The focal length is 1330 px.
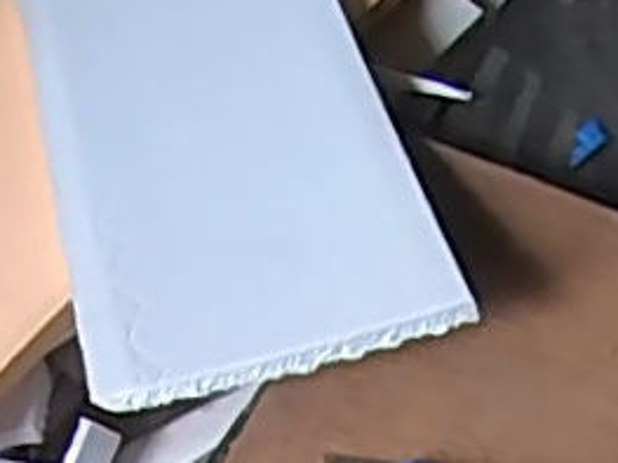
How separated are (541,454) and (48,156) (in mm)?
256

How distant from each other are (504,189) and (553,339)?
72mm

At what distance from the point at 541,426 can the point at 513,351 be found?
0.03m

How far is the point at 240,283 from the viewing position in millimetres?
534

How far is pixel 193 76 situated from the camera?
0.64 metres

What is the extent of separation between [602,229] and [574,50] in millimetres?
112

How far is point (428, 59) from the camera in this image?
0.68m

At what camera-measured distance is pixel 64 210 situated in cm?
58.0

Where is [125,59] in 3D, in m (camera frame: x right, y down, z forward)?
(-0.089, -0.083, 0.650)

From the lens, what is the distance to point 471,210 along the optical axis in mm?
561

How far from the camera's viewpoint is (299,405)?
52.7 centimetres

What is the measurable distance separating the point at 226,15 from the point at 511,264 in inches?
7.92

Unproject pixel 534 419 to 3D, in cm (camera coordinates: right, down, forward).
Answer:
(8.9, 7.4, 52.1)

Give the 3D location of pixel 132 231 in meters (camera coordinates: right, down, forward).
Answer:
(-0.075, 0.000, 0.564)

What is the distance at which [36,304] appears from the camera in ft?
1.79

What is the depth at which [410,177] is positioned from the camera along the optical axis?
556mm

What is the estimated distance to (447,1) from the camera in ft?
2.26
